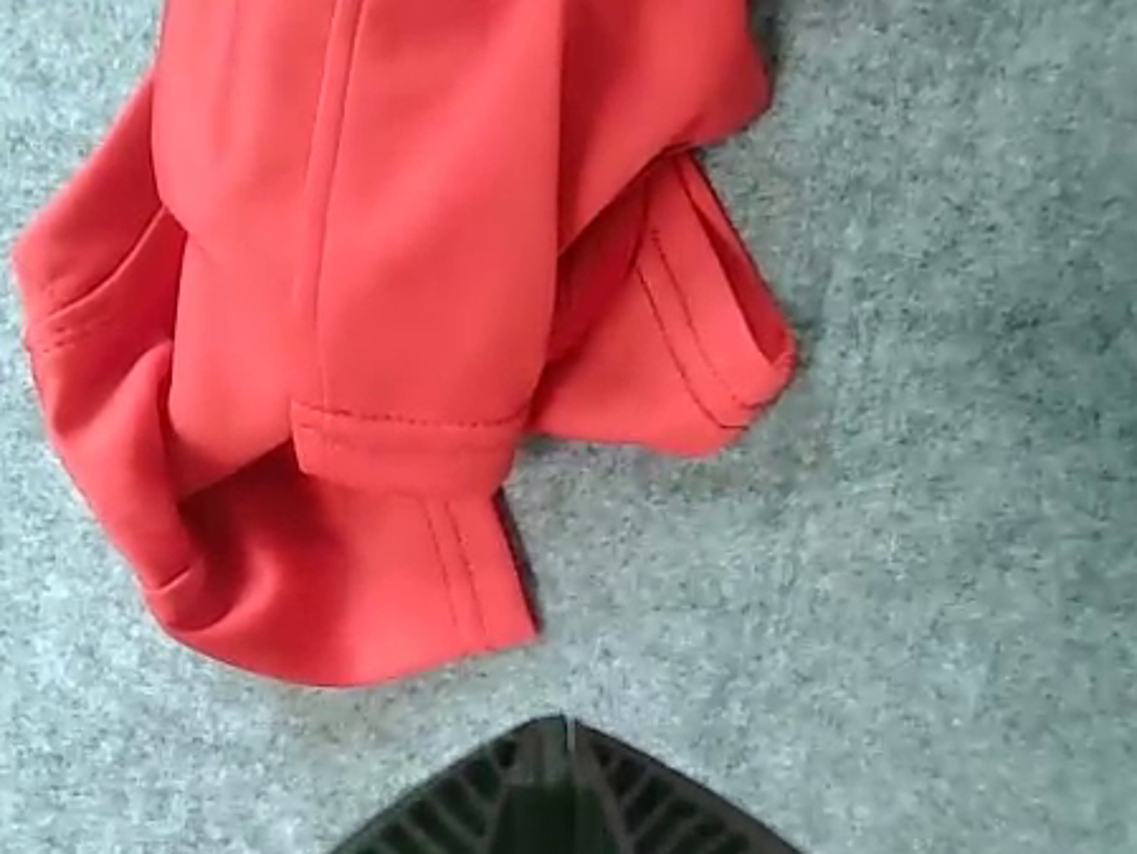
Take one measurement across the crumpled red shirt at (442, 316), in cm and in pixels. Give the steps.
Physical size: about 15.5 cm
Endpoints: (24, 316), (783, 316)
Size in the image = 783 - 24 = 759 px
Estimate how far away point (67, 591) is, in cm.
29.6
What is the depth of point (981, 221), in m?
0.24
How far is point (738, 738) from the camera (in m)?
0.26
